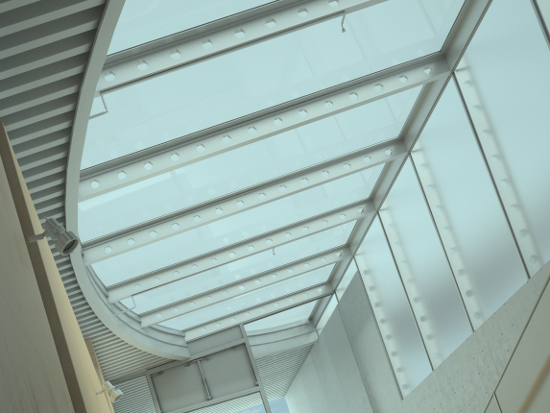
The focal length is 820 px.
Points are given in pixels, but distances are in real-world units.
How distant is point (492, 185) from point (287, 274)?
5.45 metres

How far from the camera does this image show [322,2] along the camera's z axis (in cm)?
828

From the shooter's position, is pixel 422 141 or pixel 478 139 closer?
pixel 478 139

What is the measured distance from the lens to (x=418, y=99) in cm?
1098

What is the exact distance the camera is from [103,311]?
37.4 ft

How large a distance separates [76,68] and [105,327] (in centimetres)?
610

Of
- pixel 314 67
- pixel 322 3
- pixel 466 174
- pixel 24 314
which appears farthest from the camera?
pixel 466 174

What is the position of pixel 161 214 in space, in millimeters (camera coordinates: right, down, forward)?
(-1433, 99, 10835)

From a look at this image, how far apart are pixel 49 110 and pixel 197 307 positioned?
24.2 ft

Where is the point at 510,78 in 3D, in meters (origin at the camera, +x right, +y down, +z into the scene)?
(2.28, -1.15, 9.07)

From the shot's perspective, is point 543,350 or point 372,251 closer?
point 543,350

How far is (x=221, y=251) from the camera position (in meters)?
12.7

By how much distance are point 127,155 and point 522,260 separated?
437 centimetres

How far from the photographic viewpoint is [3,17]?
610 cm

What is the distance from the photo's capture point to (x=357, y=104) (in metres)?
9.93

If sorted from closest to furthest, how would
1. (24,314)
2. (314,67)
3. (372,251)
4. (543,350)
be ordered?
(24,314), (543,350), (314,67), (372,251)

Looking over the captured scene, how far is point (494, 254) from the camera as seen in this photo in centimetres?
987

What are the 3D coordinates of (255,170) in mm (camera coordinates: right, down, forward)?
(-246, -406, 10865)

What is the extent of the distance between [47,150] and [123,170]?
1.67 meters

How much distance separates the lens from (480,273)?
1029 cm

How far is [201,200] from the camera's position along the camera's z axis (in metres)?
10.9

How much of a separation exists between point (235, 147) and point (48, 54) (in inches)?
130

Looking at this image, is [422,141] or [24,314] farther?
[422,141]
